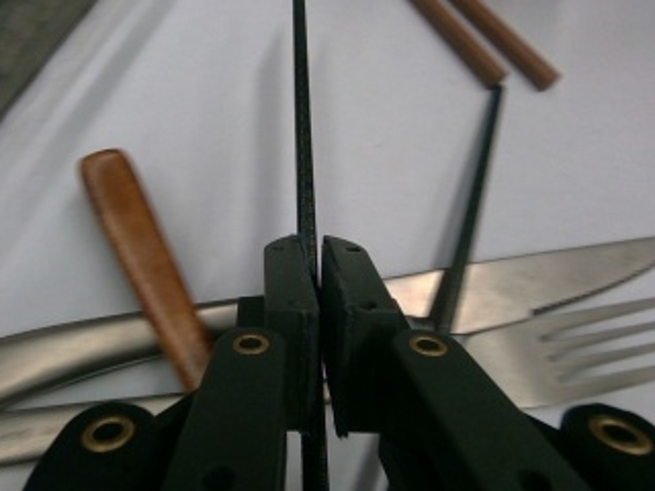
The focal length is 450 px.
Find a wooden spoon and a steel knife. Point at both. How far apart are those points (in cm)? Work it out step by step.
Wooden spoon: at (140, 254), depth ~ 12.3 cm
Steel knife: at (555, 277), depth ~ 14.0 cm
Offset across the image ~ 12.7 cm
Depth offset = 14.0 - 12.3 = 1.7 cm
Straight-line distance = sqrt(offset across the image**2 + depth offset**2) = sqrt(12.7**2 + 1.7**2) = 12.8 cm
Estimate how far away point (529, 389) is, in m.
0.124
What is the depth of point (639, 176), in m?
0.163
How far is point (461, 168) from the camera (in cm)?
16.1
